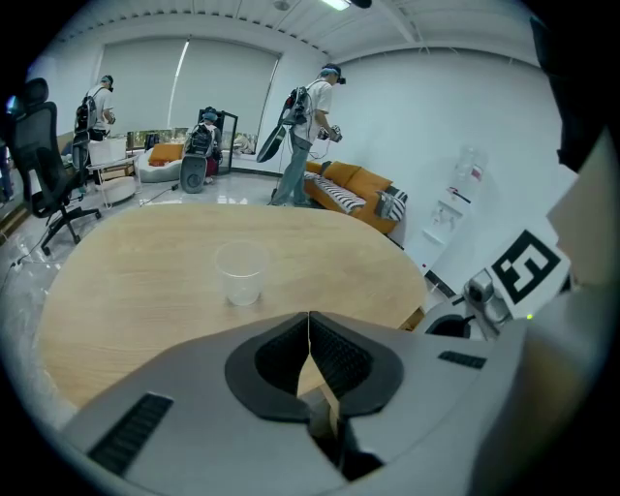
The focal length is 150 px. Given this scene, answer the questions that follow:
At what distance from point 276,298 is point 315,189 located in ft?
5.736

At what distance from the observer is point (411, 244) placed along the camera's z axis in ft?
3.933

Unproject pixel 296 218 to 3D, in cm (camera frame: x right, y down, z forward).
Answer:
(-3.7, -8.4, 48.1)

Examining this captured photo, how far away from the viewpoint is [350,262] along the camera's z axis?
1.195 ft

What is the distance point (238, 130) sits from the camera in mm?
2240

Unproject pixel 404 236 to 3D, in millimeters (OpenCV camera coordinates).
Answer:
(1138, -78, 1547)

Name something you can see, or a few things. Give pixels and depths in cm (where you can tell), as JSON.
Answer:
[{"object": "orange sofa", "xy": [353, 183], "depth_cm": 182.4}, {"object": "cup", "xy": [239, 272]}]

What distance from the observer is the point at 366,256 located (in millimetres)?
411

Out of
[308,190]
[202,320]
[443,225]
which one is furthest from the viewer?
[308,190]

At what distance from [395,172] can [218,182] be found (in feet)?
7.981

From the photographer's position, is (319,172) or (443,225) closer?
(443,225)

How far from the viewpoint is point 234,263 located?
8.28 inches

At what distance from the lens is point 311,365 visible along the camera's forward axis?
0.512 ft

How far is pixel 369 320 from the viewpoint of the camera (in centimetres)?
23.3

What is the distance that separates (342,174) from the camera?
1.924 meters

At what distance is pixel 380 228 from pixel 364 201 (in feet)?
1.122

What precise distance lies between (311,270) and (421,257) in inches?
50.95

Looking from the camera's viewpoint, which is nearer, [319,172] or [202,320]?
[202,320]
